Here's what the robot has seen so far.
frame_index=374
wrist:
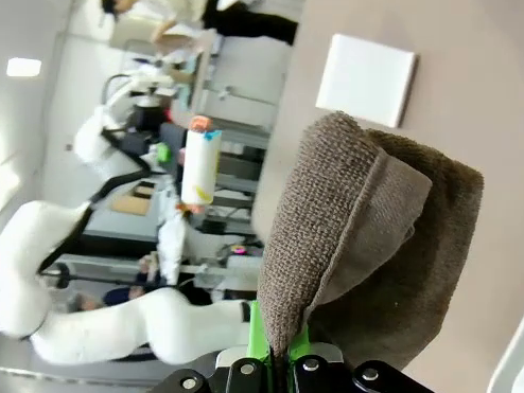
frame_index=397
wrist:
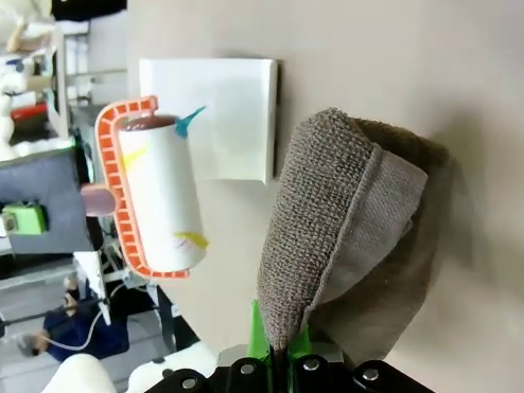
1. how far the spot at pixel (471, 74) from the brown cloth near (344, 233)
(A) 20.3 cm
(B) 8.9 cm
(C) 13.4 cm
C
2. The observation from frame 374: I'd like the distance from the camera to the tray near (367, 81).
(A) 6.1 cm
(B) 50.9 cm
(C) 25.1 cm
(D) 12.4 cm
B
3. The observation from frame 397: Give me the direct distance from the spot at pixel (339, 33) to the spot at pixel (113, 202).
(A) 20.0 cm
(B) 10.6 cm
A
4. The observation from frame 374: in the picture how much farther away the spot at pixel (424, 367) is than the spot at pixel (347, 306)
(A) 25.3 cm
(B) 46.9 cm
A
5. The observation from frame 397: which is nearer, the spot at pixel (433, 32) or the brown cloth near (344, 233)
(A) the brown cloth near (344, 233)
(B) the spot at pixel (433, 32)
A
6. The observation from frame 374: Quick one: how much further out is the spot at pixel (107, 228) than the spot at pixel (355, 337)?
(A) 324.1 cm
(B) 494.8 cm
B
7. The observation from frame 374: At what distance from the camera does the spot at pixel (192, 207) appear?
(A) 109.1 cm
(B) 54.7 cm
B
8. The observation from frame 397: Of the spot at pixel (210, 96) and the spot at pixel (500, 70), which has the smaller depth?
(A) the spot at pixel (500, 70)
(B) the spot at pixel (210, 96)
A
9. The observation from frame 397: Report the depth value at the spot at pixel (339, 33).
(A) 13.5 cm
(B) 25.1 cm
B
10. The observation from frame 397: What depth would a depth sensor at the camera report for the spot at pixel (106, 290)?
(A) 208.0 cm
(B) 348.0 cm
A
